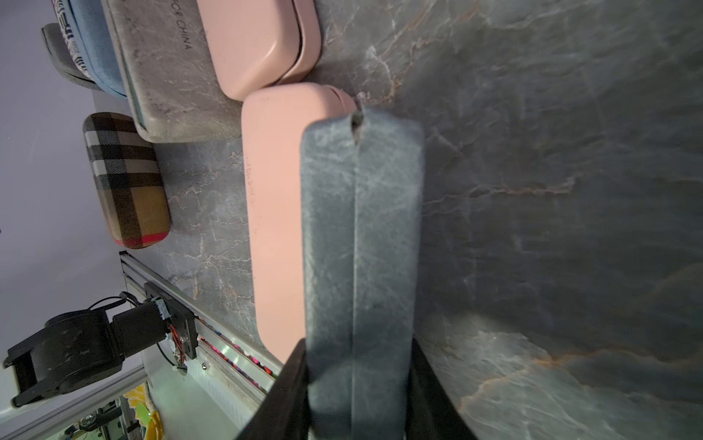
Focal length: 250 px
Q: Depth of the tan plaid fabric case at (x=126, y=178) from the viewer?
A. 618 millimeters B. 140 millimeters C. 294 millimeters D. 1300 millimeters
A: C
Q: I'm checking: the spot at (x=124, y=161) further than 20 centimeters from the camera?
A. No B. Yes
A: B
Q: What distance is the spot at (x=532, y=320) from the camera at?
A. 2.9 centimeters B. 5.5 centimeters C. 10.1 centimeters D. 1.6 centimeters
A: C
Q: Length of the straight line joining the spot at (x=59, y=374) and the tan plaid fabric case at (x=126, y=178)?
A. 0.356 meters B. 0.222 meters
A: B
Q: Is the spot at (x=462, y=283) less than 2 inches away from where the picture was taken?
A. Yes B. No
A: B
